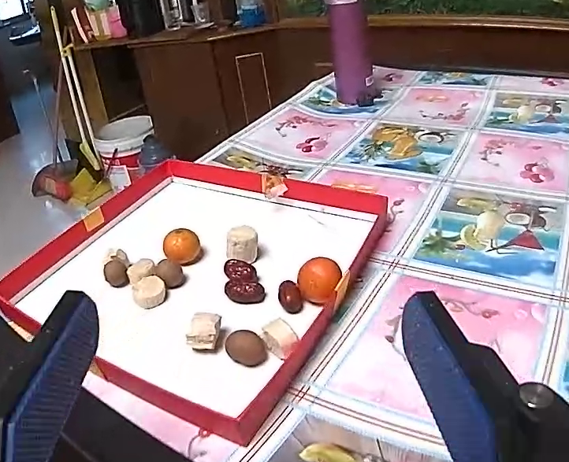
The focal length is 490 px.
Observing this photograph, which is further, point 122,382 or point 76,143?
point 76,143

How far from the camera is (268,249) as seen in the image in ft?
1.404

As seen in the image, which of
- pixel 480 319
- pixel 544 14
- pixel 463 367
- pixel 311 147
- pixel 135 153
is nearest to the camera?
pixel 463 367

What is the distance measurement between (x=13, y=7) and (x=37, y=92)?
5.049 feet

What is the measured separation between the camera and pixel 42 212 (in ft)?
7.196

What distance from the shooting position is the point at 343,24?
671 mm

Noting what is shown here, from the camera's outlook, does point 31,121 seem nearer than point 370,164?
No

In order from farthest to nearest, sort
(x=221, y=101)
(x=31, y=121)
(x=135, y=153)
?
(x=31, y=121) → (x=135, y=153) → (x=221, y=101)

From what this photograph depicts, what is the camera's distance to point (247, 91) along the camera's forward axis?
172.7 cm

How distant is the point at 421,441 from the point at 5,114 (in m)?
3.956

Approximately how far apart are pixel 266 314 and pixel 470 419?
10.99 inches

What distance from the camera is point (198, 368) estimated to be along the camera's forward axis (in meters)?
0.318

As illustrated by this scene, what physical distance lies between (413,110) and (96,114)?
1.942m

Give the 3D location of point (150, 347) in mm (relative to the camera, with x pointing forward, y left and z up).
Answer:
(336, 95, -86)

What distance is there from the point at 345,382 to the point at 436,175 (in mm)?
288

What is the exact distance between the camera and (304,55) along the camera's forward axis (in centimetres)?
162.0

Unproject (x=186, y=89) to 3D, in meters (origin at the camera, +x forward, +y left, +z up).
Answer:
(1.771, 0.374, 0.538)

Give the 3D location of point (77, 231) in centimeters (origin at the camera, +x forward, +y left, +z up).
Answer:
(44.0, 19.9, -0.4)

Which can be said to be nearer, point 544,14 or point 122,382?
point 122,382

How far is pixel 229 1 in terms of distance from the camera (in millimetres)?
1669

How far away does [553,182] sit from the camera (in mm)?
455

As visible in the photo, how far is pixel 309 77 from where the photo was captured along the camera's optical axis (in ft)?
5.465

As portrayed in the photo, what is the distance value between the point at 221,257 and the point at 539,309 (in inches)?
10.45
